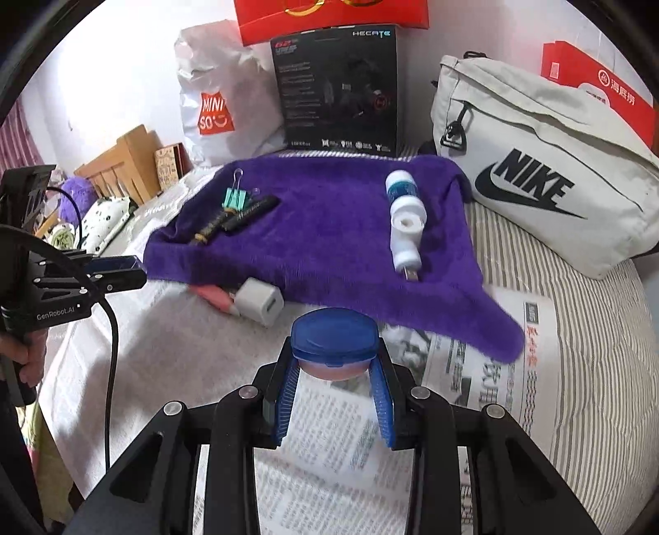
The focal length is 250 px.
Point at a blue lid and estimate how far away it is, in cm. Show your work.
Pixel: (330, 337)
Opposite edges: (291, 337), (379, 337)
Size in pixels = 379 − 291 = 88 px
Physical size ≈ 3.5 cm
Distance from the camera = focal length × physical size / size in pixels = 250 × 3.5 / 88 = 9.9 cm
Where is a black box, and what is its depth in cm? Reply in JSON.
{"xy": [337, 77], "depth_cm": 30.5}
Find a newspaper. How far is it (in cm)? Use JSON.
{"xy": [333, 478], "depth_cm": 11.9}
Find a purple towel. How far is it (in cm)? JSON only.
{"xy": [321, 246], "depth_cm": 24.9}
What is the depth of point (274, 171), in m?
0.343
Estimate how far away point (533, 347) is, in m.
0.152
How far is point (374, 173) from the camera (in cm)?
30.7
